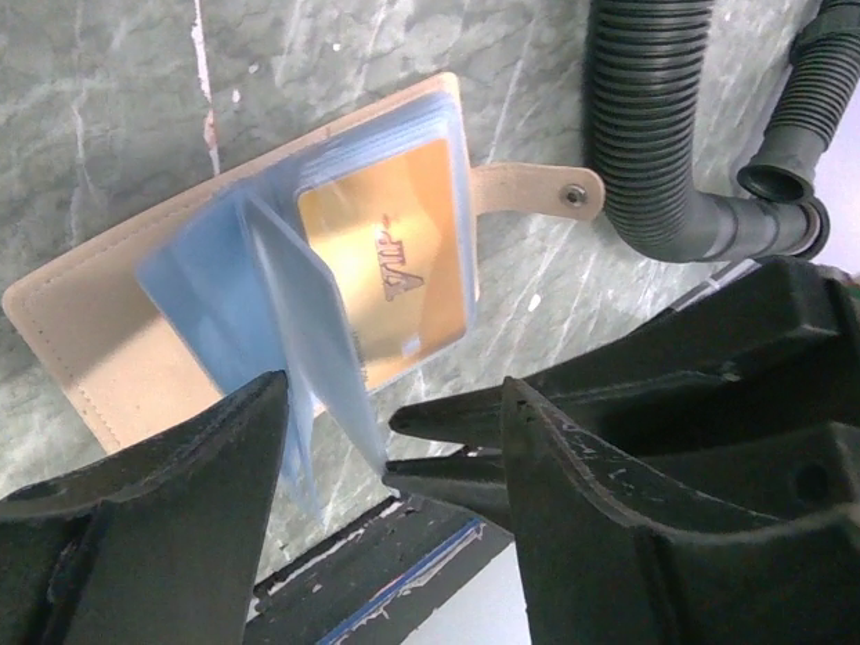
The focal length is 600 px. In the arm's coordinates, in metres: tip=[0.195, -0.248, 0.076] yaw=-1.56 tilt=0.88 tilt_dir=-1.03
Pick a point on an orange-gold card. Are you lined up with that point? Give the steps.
Orange-gold card: pixel (380, 215)
Where the gripper would land, going straight down: (342, 357)
Offset right in the picture ≈ 0.039 m
Offset up in the picture ≈ 0.025 m
Picture right, in the arm's axes = (cos(yaw), sin(yaw)) = (cos(-1.56), sin(-1.56)) = (0.011, -1.000)
Picture up, in the arm's axes = (-sin(yaw), cos(yaw)) = (1.000, 0.011)
Move = offset right × picture right + offset up × picture up = 0.039 × (0.011, -1.000) + 0.025 × (1.000, 0.011) = (0.025, -0.039) m
Goal = tip + move = (0.195, -0.248) + (0.025, -0.039) = (0.220, -0.287) m
Length of the move = √(0.025² + (-0.039)²) = 0.046 m
Lined up (within 0.02 m)? 0.046 ≥ 0.02, so no
